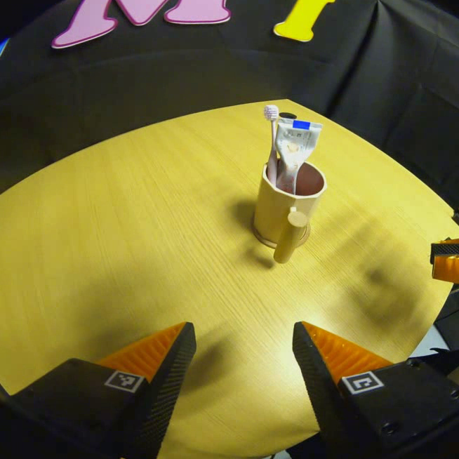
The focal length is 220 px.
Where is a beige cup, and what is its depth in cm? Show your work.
Location: (276, 201)
Endpoints: (257, 198), (314, 210)
Size in the image = sqrt((314 - 257)^2 + (210 - 198)^2) = 58 px
True size: about 6.9 cm
Depth = focal length * true size / size in the image = 220 * 6.9 / 58 = 26.2 cm
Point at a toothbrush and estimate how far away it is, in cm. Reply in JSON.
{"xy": [270, 168], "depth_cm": 24.6}
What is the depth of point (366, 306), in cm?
26.2
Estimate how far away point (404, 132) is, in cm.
64.6
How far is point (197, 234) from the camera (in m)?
0.309
